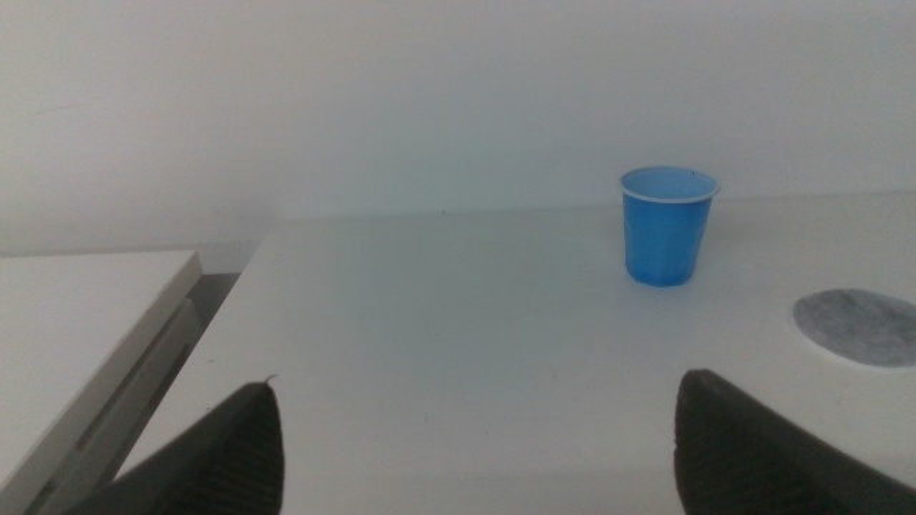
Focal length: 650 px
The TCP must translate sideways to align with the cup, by 150 millimeters to the right.
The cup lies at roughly 479 millimeters from the camera.
